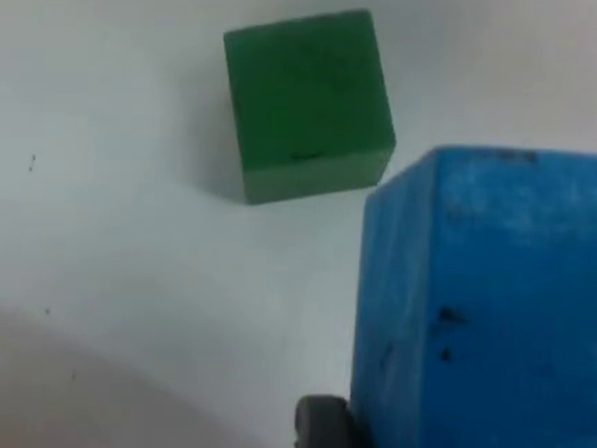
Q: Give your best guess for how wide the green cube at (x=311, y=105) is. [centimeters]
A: My estimate is 4.9 centimeters.
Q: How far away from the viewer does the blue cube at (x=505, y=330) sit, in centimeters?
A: Its depth is about 8.1 centimeters.
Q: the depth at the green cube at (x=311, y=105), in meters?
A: Depth: 0.270 meters.
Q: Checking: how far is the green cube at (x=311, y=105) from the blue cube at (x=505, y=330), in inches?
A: Roughly 7.7 inches in a straight line.
